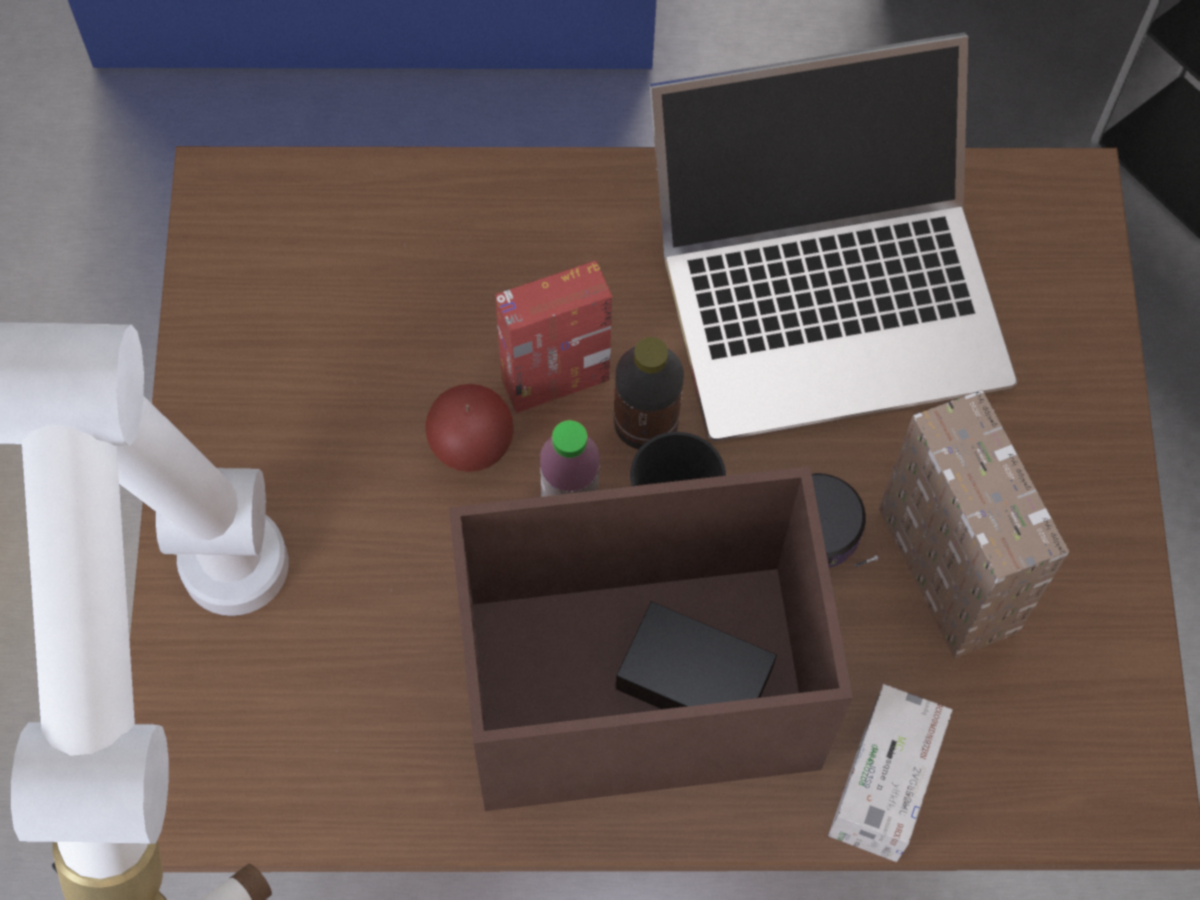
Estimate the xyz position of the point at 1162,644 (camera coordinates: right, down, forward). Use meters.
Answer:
(0.513, 0.177, 1.849)

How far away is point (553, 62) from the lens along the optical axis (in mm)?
3166

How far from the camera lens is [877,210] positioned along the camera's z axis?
200.3 centimetres

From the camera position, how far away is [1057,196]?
2.04 meters

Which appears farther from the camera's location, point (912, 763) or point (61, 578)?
point (912, 763)

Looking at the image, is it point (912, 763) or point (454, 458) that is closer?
point (912, 763)

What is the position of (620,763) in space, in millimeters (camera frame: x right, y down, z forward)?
(17, 261, 1690)

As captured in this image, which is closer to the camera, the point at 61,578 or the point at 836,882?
the point at 61,578

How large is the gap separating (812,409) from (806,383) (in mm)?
28

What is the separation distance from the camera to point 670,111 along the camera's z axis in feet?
6.22

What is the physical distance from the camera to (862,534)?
6.097 ft

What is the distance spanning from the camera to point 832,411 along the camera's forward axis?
192.7 centimetres

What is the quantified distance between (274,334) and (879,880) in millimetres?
1199

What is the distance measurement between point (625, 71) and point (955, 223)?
127.1 cm

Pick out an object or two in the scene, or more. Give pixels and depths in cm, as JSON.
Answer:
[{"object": "box", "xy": [690, 663], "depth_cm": 179.0}, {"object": "laptop", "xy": [825, 238], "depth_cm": 200.2}]

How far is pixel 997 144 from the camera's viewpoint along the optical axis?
10.301 feet

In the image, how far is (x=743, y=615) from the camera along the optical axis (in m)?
1.85

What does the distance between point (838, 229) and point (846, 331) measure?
0.374 ft
